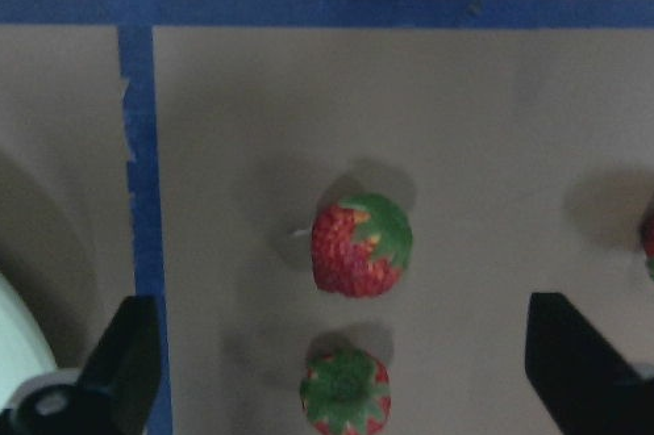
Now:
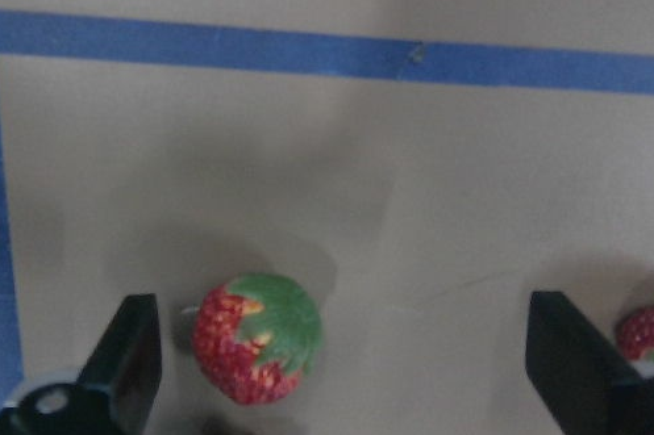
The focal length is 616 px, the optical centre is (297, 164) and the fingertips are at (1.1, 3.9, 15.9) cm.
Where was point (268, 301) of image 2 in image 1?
[373, 212]
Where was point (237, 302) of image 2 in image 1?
[349, 214]
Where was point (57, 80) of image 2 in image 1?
[199, 45]
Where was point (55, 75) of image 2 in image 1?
[199, 41]
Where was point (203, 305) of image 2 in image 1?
[317, 222]
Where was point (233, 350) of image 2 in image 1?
[351, 250]
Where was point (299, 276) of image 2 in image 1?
[389, 195]
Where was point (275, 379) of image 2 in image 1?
[385, 272]
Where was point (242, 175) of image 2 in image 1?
[342, 114]
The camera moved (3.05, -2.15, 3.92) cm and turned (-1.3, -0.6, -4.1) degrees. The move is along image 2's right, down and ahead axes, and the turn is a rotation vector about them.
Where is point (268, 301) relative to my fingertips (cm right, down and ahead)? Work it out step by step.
Match in image 1: (373, 212)
Lens distortion: small
Without the rotation = (373, 212) rotated by (1.3, 0.6, 4.1) degrees = (376, 204)
Shift in x = 376 - 268 = 108 px
Pixels from centre = 376 - 297 = 79 px
Depth = (focal length * move right - pixels from centre * move ahead) / shift = (616 * 3.05 - 79 * 3.92) / 108 = (1878.8 - 309.68) / 108 = 1569.12 / 108 = 14.5 cm
Right of the camera = (x - centre x) * depth / focal length = (268 - 297) * 14.5 / 616 = -0.7 cm
Down from the camera = (y - centre y) * depth / focal length = (301 - 164) * 14.5 / 616 = 3.2 cm
From the fingertips = (right, down, depth) - fingertips = (-0.7, 3.2, 14.5) - (1.1, 3.9, 15.9) = (-1.8, -0.7, -1.4) cm
Between the fingers? yes
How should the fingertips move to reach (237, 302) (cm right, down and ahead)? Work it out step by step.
Match in image 1: (349, 214)
Lens distortion: small
Without the rotation = (349, 214) rotated by (1.3, 0.6, 4.1) degrees = (352, 204)
Shift in x = 352 - 237 = 115 px
Pixels from centre = 352 - 297 = 55 px
Depth = (focal length * move right - pixels from centre * move ahead) / shift = (616 * 3.05 - 55 * 3.92) / 115 = (1878.8 - 215.6) / 115 = 1663.2 / 115 = 14.5 cm
Right of the camera = (x - centre x) * depth / focal length = (237 - 297) * 14.5 / 616 = -1.4 cm
Down from the camera = (y - centre y) * depth / focal length = (302 - 164) * 14.5 / 616 = 3.2 cm
From the fingertips = (right, down, depth) - fingertips = (-1.4, 3.2, 14.5) - (1.1, 3.9, 15.9) = (-2.5, -0.7, -1.4) cm
Between the fingers? maybe
